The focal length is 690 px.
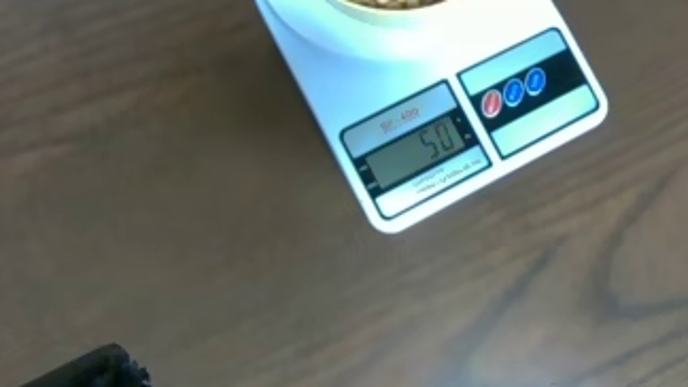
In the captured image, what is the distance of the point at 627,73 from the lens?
39.2 cm

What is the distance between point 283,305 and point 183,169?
9.4cm

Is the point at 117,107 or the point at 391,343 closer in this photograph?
the point at 391,343

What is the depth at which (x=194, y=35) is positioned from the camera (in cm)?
42.0

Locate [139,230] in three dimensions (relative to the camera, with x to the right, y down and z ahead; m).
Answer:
(-0.106, 0.019, 0.399)

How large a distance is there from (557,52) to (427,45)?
0.076 metres

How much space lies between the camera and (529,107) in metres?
0.375

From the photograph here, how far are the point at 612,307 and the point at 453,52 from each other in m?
0.168

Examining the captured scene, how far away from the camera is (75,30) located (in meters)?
0.427

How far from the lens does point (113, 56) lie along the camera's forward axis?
42.1 cm

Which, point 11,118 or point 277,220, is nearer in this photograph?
point 277,220

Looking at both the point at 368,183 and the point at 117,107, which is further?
the point at 117,107

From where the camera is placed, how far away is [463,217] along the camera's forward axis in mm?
383

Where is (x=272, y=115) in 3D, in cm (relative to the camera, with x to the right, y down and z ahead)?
(-3.8, -4.4, 40.6)

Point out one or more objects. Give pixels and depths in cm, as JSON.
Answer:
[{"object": "grey display", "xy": [417, 147], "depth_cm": 37.6}]

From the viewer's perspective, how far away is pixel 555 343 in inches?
14.35

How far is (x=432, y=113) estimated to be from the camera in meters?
0.376

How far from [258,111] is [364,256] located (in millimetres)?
102
